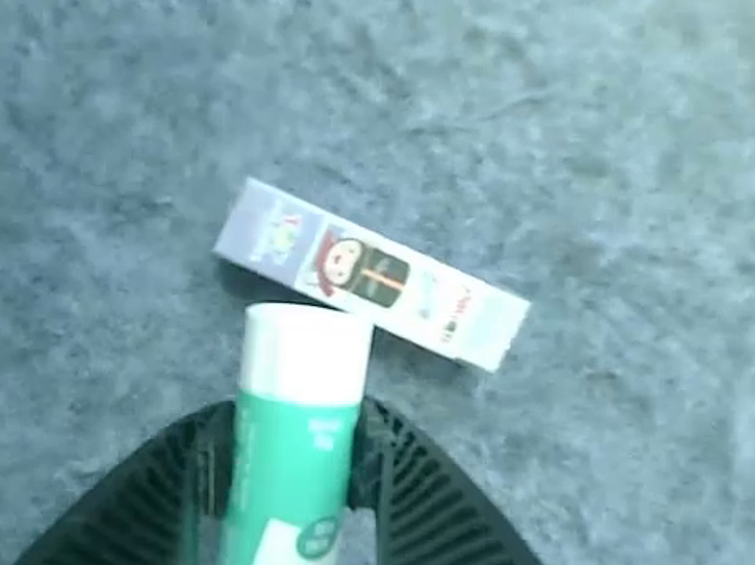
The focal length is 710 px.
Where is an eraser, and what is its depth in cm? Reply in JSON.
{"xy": [371, 286], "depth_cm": 13.6}
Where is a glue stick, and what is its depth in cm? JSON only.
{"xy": [285, 542], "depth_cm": 11.0}
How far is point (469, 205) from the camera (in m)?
0.15
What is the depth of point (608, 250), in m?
0.15
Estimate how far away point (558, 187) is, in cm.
14.8
